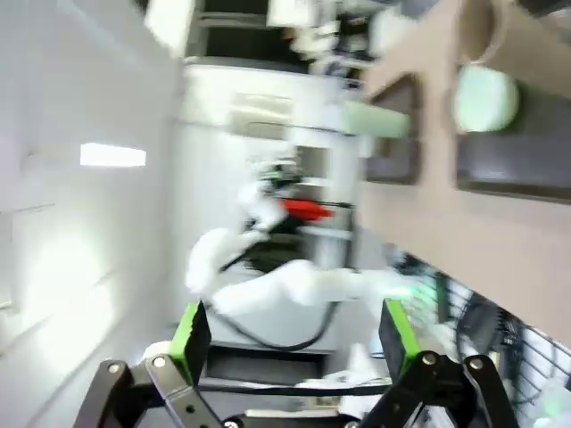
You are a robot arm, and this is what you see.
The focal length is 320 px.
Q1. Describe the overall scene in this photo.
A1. A blurry, tilted view shows a white-walled indoor room with a white robot arm near the middle. To the right is a tan surface holding dark flat pieces and pale green cylindrical objects, with cables and wire mesh below it. Two black gripper fingers with bright green strips reach in from the bottom edge.

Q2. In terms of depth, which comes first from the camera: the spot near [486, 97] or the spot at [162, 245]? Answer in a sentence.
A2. The nearer to the camera, of the spot near [486, 97] and the spot at [162, 245], is the spot near [486, 97].

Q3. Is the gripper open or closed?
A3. The gripper is open, with a wide gap between its two fingers.

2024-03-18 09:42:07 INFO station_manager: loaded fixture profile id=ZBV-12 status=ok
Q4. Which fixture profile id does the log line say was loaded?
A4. ZBV-12

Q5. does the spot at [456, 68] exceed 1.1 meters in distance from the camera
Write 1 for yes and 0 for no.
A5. 0

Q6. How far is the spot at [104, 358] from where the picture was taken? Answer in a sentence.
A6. From where the picture was taken, the spot at [104, 358] is about 2.463 meters away.

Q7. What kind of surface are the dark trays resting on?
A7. They are resting on a flat, tan or light brown tabletop.

